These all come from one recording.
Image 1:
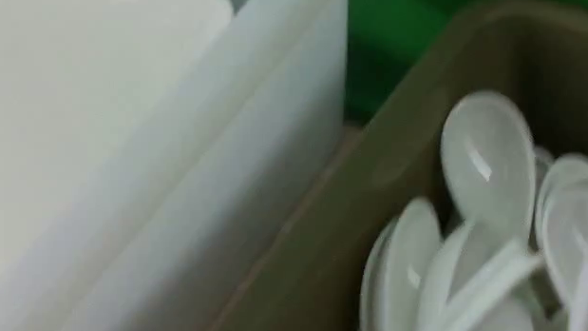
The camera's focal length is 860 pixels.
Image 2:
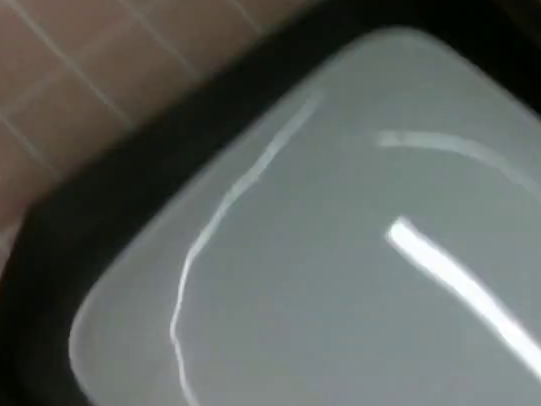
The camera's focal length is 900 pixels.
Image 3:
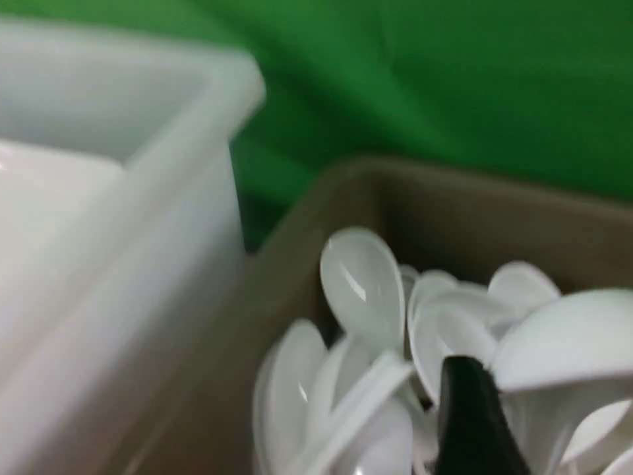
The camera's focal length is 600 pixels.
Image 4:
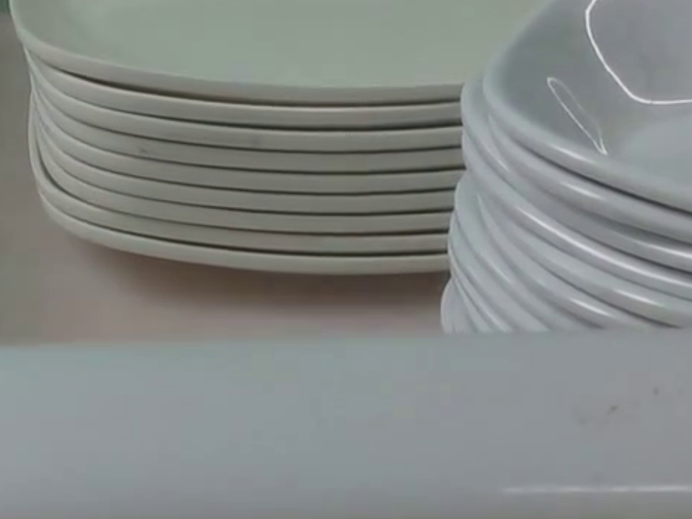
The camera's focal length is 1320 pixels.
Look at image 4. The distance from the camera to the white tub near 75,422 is 0.125 meters.
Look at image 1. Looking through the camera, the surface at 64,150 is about 0.421 meters away.
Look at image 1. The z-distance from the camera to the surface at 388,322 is 0.297 meters.
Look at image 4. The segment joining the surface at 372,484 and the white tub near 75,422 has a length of 0.029 meters.
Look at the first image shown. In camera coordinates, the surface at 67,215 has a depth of 0.280 meters.
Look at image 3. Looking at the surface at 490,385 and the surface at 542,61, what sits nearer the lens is the surface at 490,385.
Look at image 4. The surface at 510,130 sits 0.271 meters from the camera.
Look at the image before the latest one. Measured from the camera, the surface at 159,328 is 0.285 meters away.
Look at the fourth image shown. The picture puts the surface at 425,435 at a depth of 0.124 meters.
